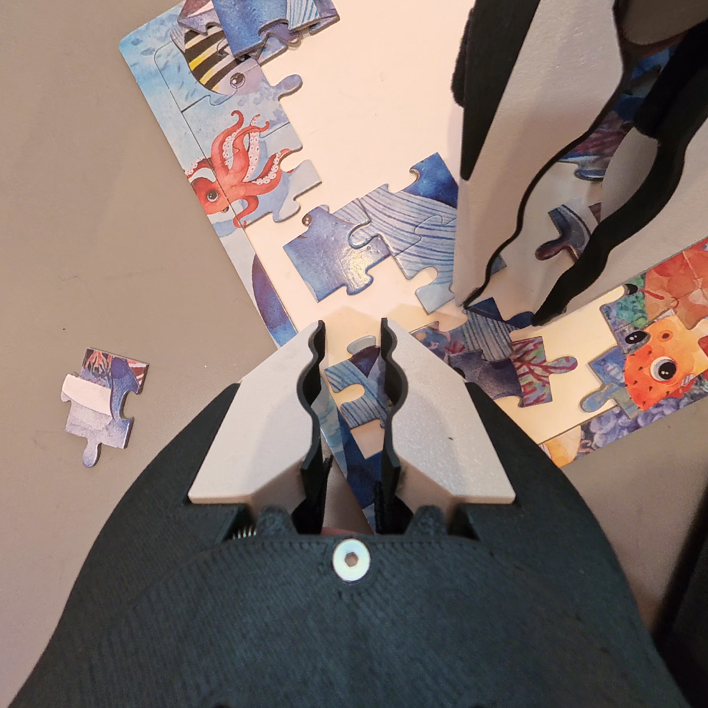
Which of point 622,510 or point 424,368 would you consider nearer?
point 424,368

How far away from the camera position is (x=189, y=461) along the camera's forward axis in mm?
69

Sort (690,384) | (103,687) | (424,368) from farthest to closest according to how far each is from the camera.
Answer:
(690,384) → (424,368) → (103,687)

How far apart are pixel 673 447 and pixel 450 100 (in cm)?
20.8

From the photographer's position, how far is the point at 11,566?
16.3 centimetres

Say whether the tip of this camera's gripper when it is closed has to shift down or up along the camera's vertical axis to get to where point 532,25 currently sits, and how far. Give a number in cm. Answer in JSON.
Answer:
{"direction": "up", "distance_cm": 5.9}

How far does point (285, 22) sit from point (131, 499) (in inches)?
8.52

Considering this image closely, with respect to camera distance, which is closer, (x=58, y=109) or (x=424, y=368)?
(x=424, y=368)

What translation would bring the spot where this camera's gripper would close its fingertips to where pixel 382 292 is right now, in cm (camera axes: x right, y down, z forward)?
(1.4, -1.6, 0.2)

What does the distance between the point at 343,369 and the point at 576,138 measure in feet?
0.392

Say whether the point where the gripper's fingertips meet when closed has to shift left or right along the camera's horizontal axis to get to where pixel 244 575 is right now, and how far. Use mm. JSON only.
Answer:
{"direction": "left", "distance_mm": 18}

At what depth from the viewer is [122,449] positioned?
0.161 meters

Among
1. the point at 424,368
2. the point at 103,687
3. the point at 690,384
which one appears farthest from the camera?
the point at 690,384

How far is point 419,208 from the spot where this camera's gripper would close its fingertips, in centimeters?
6.8

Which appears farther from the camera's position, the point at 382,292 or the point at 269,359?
the point at 382,292

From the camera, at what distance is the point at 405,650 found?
0.132ft

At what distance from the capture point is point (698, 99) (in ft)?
0.238

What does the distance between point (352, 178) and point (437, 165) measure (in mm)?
44

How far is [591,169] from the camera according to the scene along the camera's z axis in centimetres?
14.8

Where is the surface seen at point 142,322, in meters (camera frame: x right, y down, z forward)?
(-0.114, -0.017, 0.159)

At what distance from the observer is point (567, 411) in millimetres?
151

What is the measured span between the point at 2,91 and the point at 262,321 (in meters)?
0.188

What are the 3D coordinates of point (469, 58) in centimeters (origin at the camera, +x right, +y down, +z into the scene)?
(2.9, -7.4, 7.4)

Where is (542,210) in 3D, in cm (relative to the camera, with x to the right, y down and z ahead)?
(9.5, -7.2, 15.0)

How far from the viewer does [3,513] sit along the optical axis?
0.163 meters

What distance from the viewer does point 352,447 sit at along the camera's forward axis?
6.13 inches

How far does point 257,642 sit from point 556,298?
14.5 centimetres
